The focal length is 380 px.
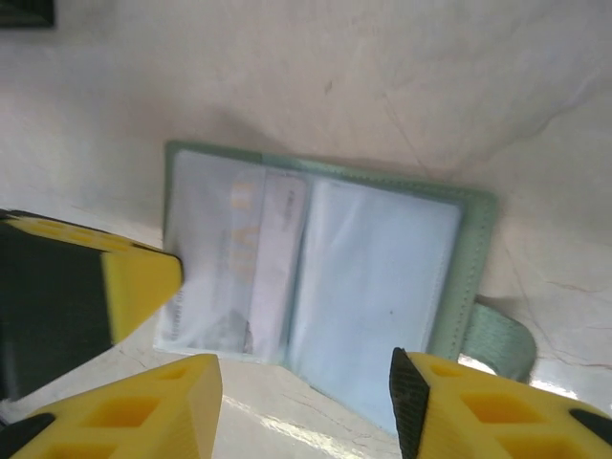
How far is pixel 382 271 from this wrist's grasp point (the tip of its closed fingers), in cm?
6.5

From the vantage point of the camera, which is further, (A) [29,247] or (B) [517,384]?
(A) [29,247]

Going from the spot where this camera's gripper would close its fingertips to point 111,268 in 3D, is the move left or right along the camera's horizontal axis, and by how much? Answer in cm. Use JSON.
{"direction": "left", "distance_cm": 6.9}

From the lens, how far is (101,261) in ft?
0.431

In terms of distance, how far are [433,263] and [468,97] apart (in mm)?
60

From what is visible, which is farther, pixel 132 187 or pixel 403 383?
pixel 132 187

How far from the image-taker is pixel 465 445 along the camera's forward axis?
0.178 feet

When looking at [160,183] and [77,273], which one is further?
[160,183]

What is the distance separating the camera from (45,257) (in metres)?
0.122

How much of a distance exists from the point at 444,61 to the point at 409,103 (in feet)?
0.058

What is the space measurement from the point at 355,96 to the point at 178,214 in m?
0.097

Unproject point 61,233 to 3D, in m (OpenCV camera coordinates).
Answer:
(-0.090, 0.001, 0.140)

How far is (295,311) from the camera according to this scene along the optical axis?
17.0cm

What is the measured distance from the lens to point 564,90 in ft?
0.385

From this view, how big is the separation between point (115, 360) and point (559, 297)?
0.272 metres

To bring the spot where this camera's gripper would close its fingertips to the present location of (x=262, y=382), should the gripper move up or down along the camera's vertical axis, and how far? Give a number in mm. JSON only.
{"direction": "down", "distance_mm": 47}

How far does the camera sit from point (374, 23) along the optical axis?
141 mm

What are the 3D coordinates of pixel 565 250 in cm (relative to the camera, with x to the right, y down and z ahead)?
(8.9, 0.6, 12.5)

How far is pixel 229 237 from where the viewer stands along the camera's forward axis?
174mm

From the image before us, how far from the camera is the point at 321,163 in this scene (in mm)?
162

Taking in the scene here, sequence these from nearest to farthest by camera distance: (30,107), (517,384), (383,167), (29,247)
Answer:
1. (517,384)
2. (29,247)
3. (383,167)
4. (30,107)

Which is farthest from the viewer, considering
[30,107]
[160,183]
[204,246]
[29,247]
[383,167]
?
[30,107]

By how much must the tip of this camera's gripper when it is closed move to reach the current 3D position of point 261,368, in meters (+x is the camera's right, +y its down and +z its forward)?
(-0.023, 0.039, 0.108)

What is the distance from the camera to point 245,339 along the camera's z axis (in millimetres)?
182

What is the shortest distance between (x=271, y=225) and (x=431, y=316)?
0.077 meters

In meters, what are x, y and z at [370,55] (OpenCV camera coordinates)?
(0.027, -0.067, 0.144)

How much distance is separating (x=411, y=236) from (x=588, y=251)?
0.186ft
